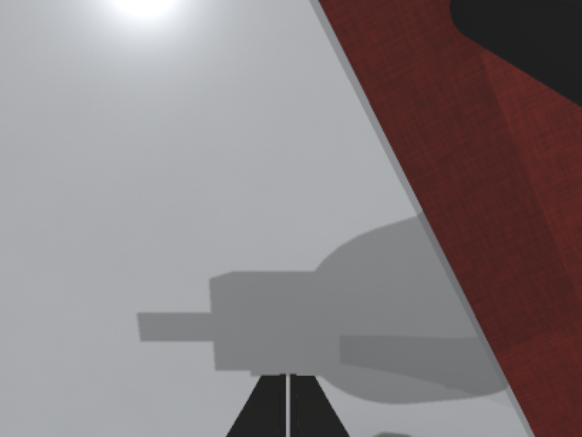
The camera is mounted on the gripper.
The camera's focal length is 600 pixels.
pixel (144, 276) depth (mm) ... 177
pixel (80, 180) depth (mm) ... 163
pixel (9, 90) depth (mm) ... 152
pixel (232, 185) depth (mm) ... 165
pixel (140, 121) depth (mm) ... 156
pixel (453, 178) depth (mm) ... 834
